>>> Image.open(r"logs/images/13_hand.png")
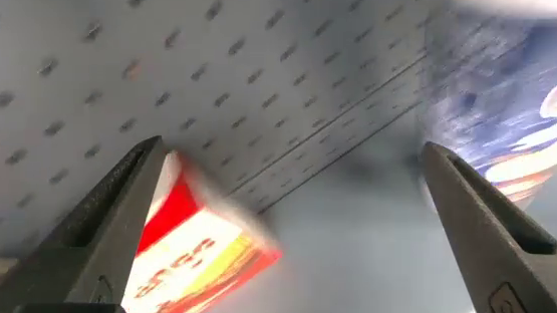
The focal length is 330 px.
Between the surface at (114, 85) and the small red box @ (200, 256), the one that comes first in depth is the surface at (114, 85).
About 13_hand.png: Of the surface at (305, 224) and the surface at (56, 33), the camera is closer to the surface at (56, 33).
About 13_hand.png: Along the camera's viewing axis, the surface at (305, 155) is 27.9cm out.
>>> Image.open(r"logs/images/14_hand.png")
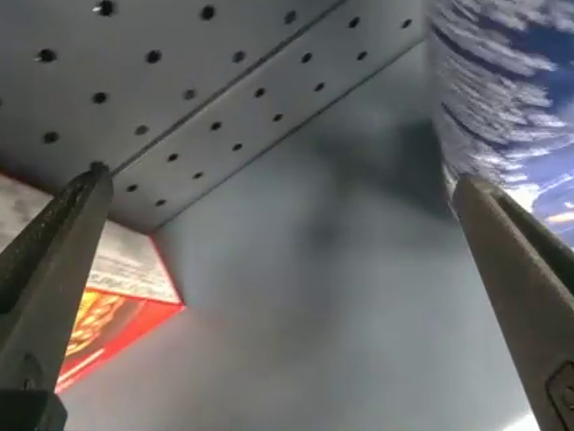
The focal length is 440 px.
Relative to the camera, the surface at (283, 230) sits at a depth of 21.4cm.
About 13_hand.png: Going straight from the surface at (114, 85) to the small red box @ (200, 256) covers 11.1cm.
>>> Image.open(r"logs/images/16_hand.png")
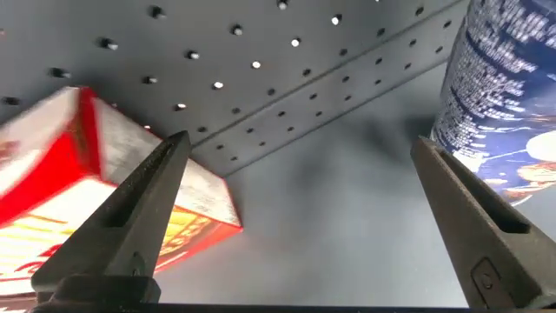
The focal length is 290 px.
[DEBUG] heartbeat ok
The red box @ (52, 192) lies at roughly 9.7cm from the camera.
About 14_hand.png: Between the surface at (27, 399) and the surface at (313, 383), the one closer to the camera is the surface at (27, 399).
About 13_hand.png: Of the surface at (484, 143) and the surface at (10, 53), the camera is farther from the surface at (484, 143).
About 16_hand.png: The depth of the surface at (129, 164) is 12.0cm.
